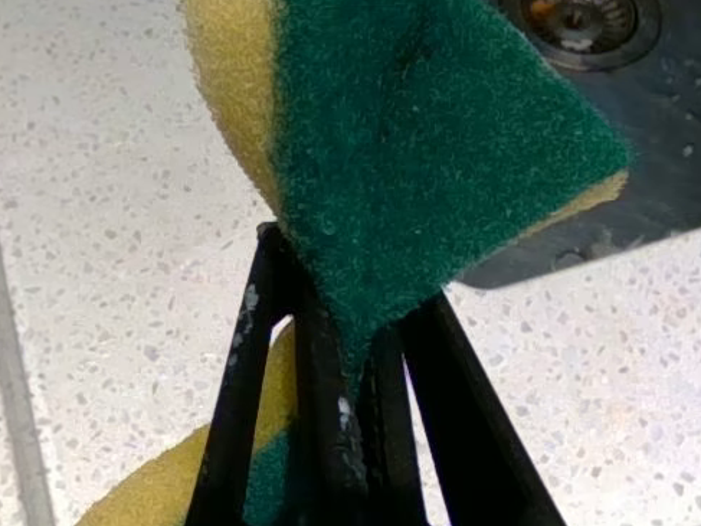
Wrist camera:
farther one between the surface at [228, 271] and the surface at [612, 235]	surface at [612, 235]
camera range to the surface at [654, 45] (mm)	649
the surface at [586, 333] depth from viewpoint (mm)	333
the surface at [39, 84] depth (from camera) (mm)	337
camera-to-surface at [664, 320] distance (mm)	337
